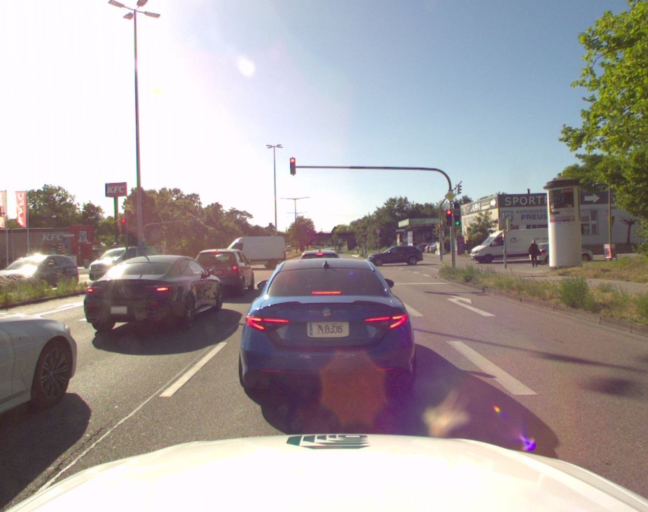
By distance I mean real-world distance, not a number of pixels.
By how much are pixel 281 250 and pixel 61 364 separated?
117ft

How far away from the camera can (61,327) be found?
5095mm

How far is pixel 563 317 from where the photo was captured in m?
10.7

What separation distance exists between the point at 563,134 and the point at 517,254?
1480cm

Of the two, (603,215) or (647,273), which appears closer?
(647,273)

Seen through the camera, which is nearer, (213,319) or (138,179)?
(213,319)

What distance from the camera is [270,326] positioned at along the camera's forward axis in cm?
472

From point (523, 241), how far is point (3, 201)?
51929 millimetres

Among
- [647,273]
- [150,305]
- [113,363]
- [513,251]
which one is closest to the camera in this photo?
[113,363]

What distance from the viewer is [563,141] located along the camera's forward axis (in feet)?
83.7

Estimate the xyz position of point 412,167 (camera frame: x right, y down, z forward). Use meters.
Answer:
(4.44, -4.38, 24.74)

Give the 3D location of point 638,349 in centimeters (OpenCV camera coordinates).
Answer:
(463, 135, 736)

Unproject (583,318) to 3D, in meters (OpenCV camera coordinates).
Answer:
(5.49, 1.30, 10.56)

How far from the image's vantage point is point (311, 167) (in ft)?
81.1

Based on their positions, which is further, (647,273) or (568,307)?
(647,273)

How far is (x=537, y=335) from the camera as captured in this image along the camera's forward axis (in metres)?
8.54

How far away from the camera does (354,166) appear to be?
24700mm

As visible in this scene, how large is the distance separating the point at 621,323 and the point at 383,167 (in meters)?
16.7

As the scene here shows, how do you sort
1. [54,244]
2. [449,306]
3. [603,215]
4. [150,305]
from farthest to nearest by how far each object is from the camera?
[54,244] > [603,215] > [449,306] > [150,305]

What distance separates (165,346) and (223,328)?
5.63ft

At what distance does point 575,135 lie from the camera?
24403mm

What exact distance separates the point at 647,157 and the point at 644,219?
2.01 meters

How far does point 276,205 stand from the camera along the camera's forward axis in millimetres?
61585
